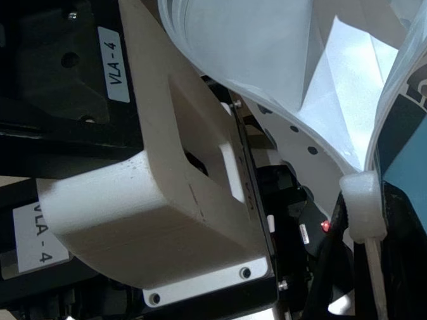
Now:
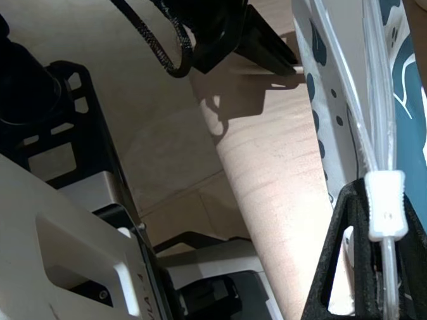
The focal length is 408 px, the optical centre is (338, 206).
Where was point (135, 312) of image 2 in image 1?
[241, 198]
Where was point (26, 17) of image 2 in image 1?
out of view
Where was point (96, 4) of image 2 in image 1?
out of view
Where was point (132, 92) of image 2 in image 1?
out of view
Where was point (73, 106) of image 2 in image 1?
out of view
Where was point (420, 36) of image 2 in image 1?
out of view
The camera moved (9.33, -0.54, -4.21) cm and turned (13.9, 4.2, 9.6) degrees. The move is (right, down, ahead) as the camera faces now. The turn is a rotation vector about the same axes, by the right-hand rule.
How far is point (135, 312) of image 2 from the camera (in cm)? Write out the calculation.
Match in image 1: (241, 198)
Lens distortion: small
Corrected for the turn = (241, 198) rotated by (-13.9, -4.2, -9.6) degrees = (214, 319)
Disparity in x = 214 - 135 = 79 px
Pixels from centre = 214 - 338 = -124 px
Depth = (focal length * move right - pixels from centre * move ahead) / disparity = (408 * 9.33 - (-124) * (-4.21)) / 79 = (3806.64 - 522.04) / 79 = 3284.6 / 79 = 41.6 cm
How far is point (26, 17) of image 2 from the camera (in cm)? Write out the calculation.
Match in image 1: out of view, so can't triangulate
Depth ≈ 174.4 cm
